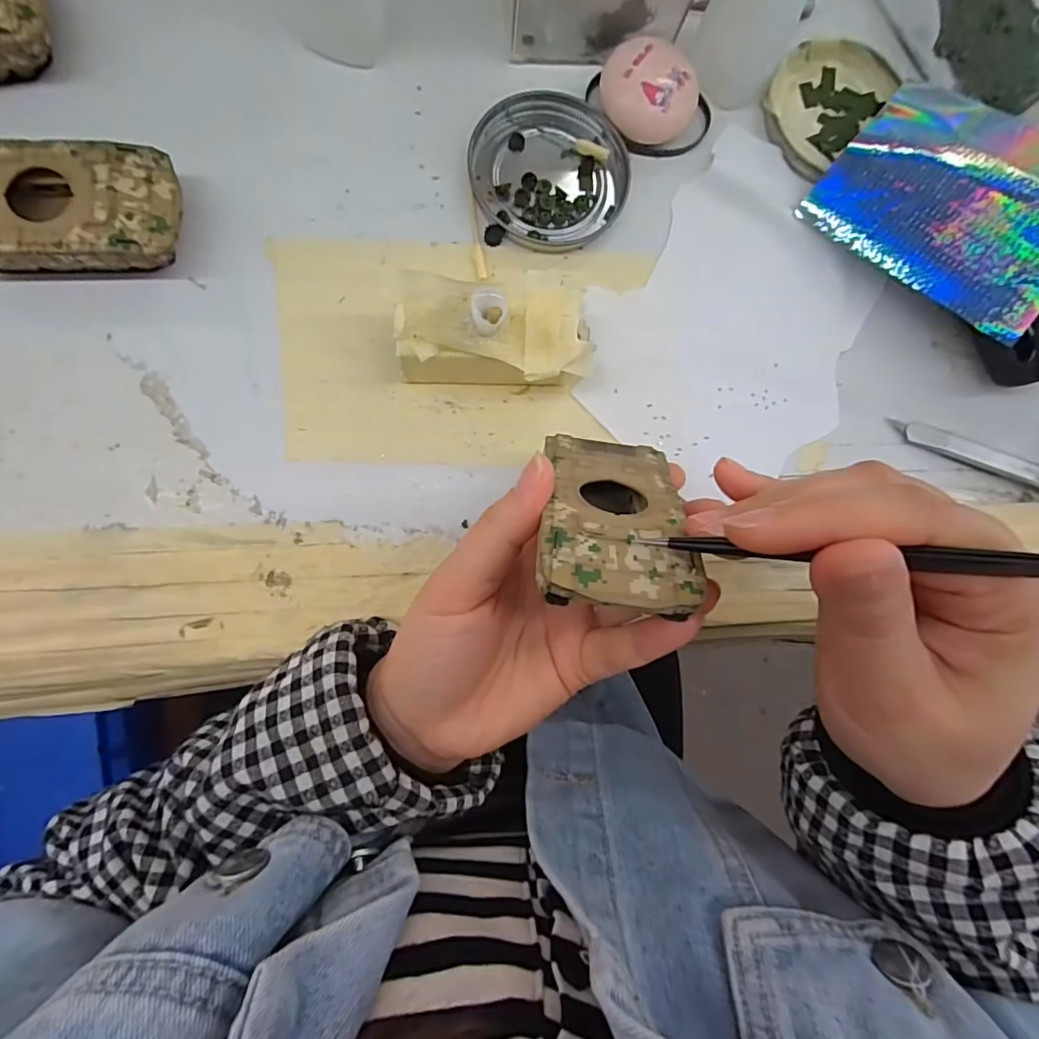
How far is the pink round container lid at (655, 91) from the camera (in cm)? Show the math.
Endpoints: (648, 36), (648, 146)
Actual size ≈ 5.5 cm
Apparent size = 146 − 36 = 110 px
Focal length ≈ 540 px
Depth = focal length × actual size ÷ apparent size = 540 × 5.5 ÷ 110 = 27.0 cm
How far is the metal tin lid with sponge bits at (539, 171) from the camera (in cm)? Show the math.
Endpoints: (468, 171), (631, 171)
Actual size ≈ 8.2 cm
Apparent size = 631 − 468 = 163 px
Depth = focal length × actual size ÷ apparent size = 540 × 8.2 ÷ 163 = 27.2 cm
